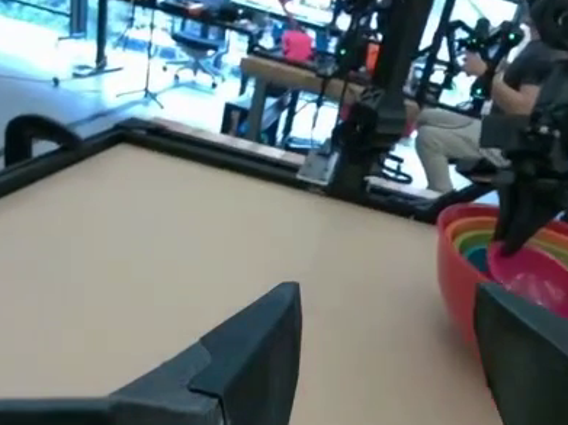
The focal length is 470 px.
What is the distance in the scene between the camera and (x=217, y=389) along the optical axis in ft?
0.203

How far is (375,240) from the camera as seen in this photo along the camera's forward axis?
588 mm

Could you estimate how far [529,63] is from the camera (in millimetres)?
421

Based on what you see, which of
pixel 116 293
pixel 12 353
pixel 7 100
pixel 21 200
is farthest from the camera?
pixel 7 100

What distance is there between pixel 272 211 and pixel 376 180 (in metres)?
0.226

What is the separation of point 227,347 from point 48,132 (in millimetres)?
557

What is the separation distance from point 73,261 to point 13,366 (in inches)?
4.58

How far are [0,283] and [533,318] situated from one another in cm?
39.5

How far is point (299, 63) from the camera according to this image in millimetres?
1606

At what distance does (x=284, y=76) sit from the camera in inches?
61.14

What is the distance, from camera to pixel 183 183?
1.954 feet

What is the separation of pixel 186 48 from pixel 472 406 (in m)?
2.367

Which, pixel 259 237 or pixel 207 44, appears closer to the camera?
pixel 259 237

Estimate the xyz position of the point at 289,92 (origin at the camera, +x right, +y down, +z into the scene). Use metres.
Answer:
(0.025, -0.422, 1.670)

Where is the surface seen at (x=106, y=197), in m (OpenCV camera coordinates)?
(-0.183, -0.015, 0.520)

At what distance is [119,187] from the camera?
545 millimetres

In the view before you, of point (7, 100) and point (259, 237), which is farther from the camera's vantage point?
point (7, 100)

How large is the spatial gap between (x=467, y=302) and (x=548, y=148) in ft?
0.574

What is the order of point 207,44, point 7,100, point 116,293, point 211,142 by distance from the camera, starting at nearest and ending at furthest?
point 116,293
point 211,142
point 7,100
point 207,44

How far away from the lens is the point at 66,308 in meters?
0.368

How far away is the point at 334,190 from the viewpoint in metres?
0.688

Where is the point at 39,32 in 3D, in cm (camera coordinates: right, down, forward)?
(-119.6, -89.2, 250.4)

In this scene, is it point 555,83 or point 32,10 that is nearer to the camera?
point 555,83
